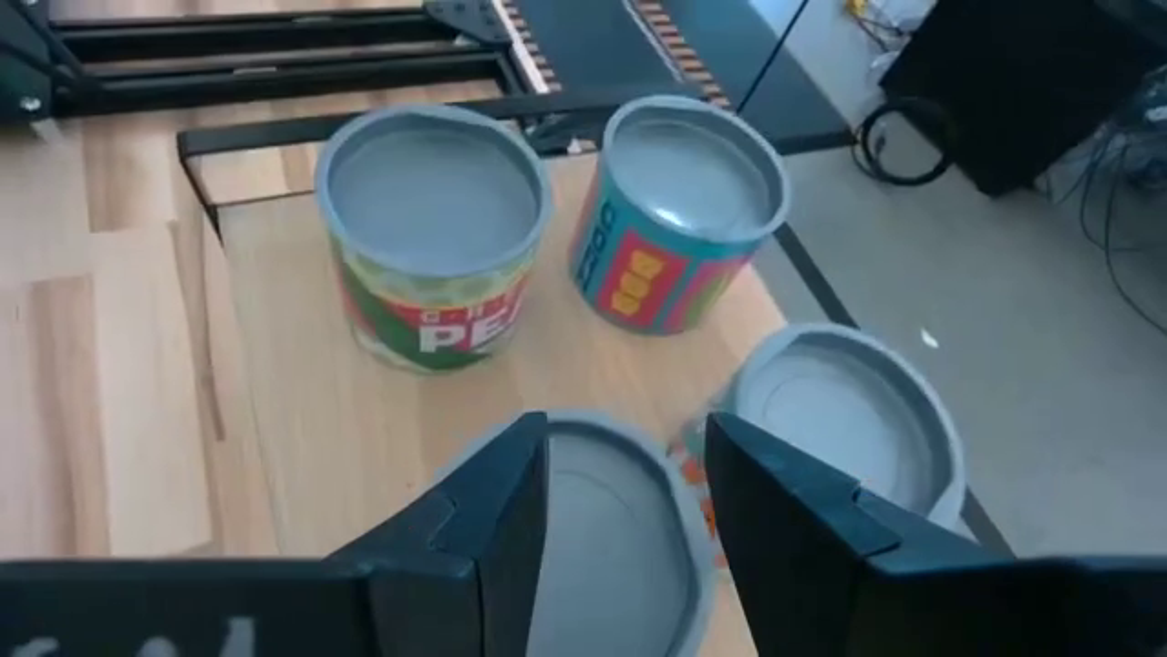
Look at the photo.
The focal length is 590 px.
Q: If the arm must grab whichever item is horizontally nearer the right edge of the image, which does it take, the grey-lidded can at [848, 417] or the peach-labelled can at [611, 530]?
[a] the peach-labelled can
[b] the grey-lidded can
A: b
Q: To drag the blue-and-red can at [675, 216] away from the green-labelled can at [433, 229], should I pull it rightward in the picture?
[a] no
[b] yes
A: b
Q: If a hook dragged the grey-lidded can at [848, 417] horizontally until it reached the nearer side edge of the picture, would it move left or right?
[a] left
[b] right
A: b
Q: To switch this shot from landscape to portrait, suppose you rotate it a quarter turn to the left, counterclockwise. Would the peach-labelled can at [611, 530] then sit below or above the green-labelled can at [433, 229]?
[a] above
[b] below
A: a
